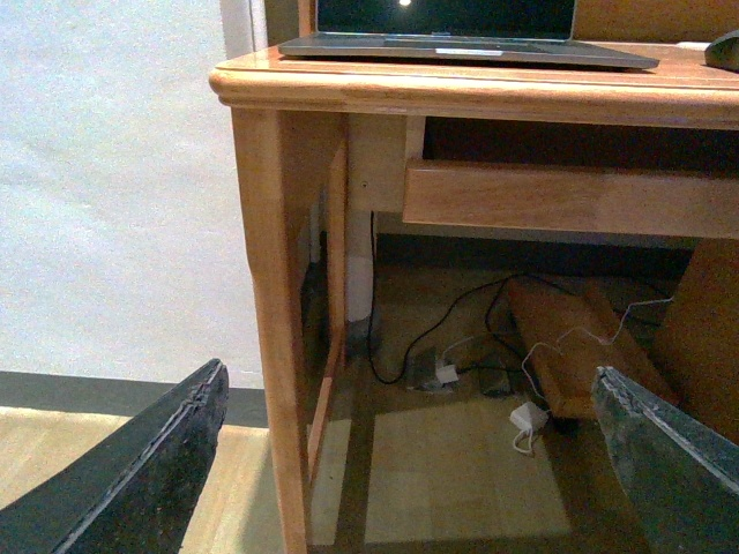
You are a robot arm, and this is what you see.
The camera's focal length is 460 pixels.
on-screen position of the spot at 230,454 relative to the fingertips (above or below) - below
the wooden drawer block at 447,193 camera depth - 34.3 cm
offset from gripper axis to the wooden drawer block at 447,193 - 5.0 cm to the right, 4.4 cm down
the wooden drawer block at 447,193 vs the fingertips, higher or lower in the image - higher
